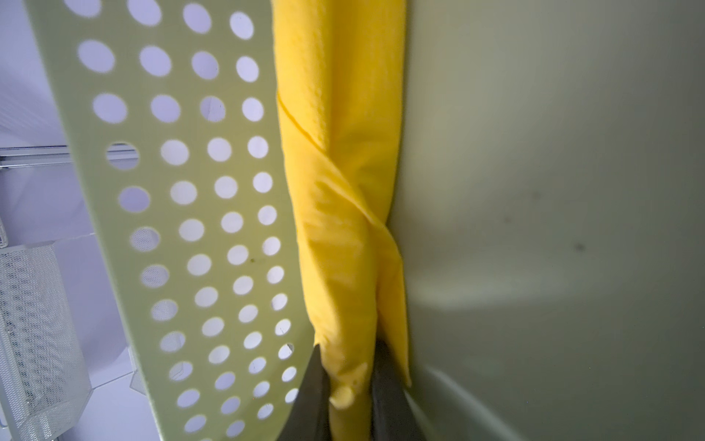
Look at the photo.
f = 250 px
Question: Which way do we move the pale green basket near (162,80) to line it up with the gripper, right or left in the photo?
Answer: right

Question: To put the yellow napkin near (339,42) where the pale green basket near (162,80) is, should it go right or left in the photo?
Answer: left

